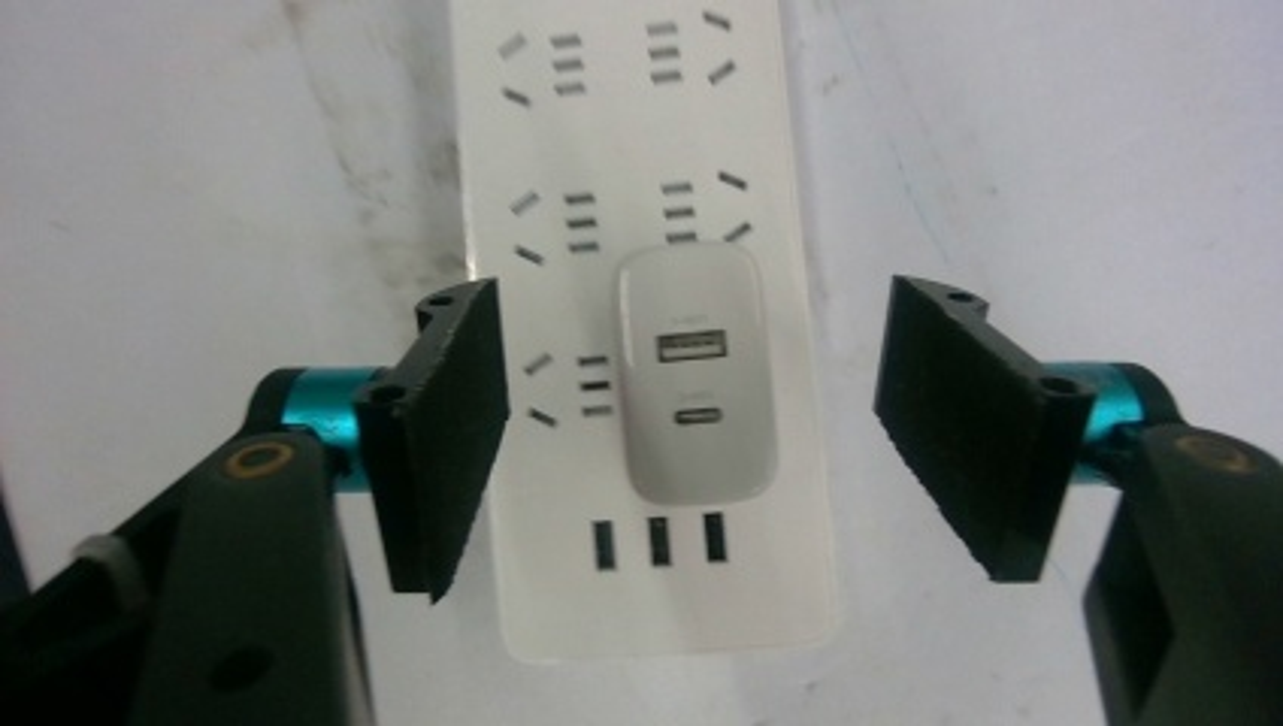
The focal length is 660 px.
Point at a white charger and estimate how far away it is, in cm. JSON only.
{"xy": [700, 446], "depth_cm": 16.5}
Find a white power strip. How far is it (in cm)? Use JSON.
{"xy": [624, 143], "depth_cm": 16.9}
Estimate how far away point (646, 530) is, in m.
0.165
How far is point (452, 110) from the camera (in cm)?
20.3
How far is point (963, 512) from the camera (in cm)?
8.9
